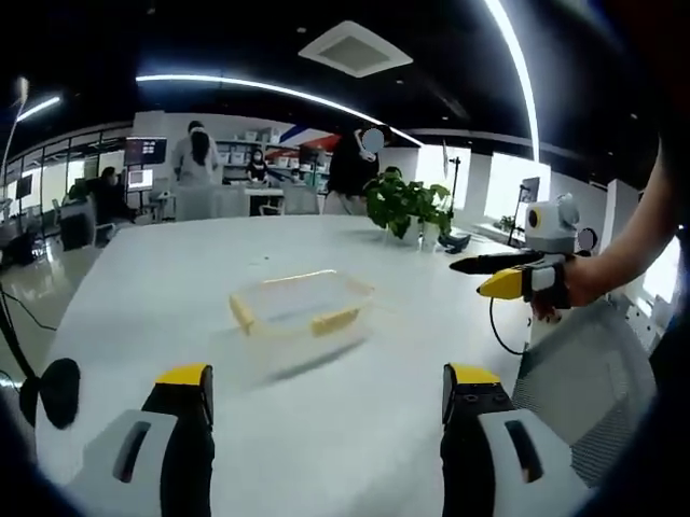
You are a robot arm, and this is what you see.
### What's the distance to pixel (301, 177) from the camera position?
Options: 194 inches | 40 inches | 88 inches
194 inches

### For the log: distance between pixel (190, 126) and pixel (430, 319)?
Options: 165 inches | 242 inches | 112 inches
112 inches

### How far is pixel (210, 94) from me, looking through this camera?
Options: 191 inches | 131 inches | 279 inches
131 inches

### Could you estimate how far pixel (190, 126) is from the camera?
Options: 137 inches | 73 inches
73 inches

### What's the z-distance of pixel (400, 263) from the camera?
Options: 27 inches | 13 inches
27 inches

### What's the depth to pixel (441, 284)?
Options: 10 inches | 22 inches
22 inches

